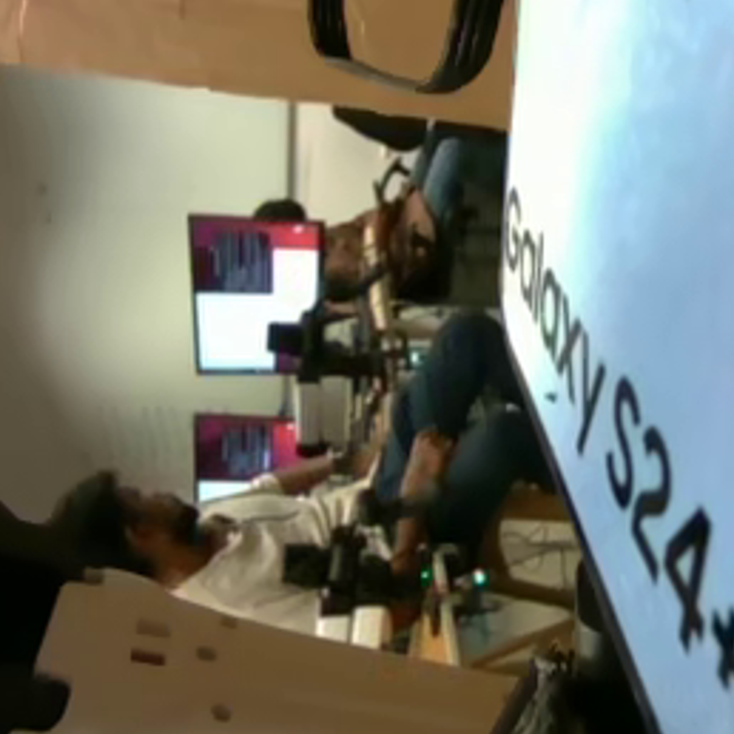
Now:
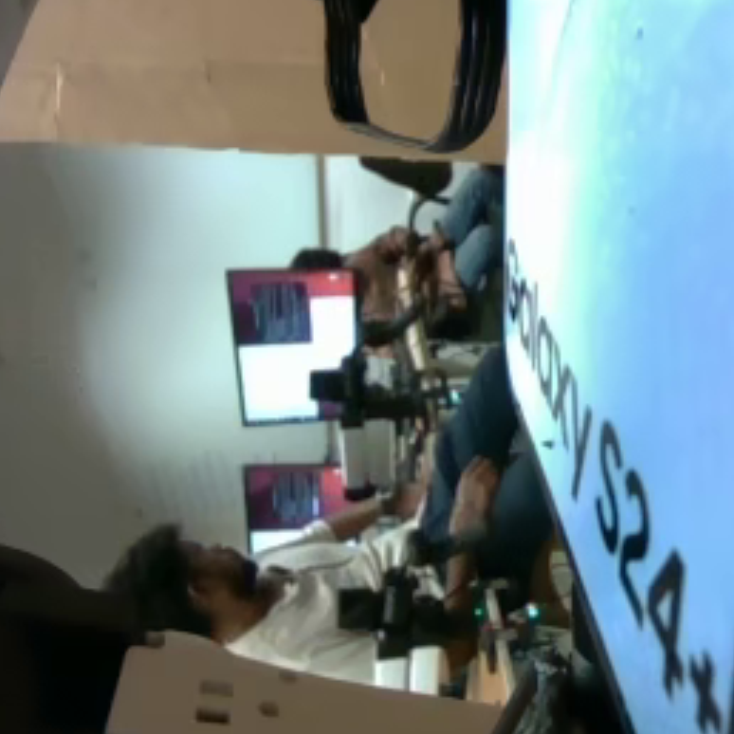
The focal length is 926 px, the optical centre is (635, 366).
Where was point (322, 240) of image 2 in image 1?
[290, 191]
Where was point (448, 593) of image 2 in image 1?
[395, 554]
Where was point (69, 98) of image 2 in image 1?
[33, 20]
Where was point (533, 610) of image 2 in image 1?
[480, 576]
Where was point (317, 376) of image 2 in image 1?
[275, 328]
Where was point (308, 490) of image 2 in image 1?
[260, 443]
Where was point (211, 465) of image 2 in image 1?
[162, 411]
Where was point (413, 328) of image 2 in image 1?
[377, 287]
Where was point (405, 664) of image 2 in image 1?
[348, 622]
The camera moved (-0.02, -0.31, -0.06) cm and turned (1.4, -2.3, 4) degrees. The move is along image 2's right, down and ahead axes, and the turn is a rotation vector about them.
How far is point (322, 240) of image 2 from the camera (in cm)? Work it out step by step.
In image 1: (290, 191)
Lens distortion: small
Corrected for the turn = (290, 191) rotated by (-1.4, 2.3, -4) degrees = (323, 239)
Shift in x = 323 - 322 = 1 px, too small to triangulate
Depth by eye ≈ 371.7 cm
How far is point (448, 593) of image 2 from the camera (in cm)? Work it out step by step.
In image 1: (395, 554)
Lens distortion: small
Corrected for the turn = (395, 554) rotated by (-1.4, 2.3, -4) degrees = (447, 591)
Shift in y = 591 - 593 = -2 px, too small to triangulate
Depth by eye ≈ 191.4 cm
